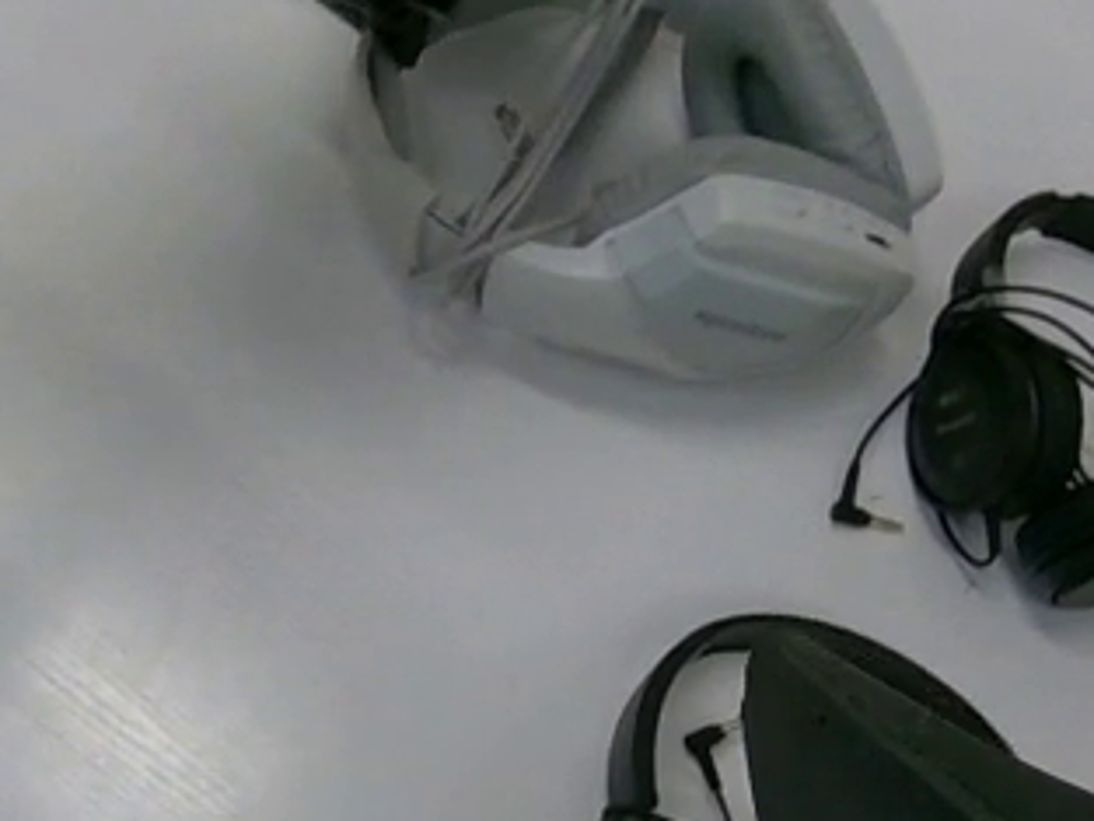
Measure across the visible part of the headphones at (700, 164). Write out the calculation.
Actual span ≈ 21.4 cm
Edge pixels: (354, 103), (925, 204)
Span in the image = √((925 - 354)² + (204 - 103)²) = 580 px
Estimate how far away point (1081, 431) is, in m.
0.476
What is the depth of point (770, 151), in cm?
46.2
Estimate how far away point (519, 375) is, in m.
0.530
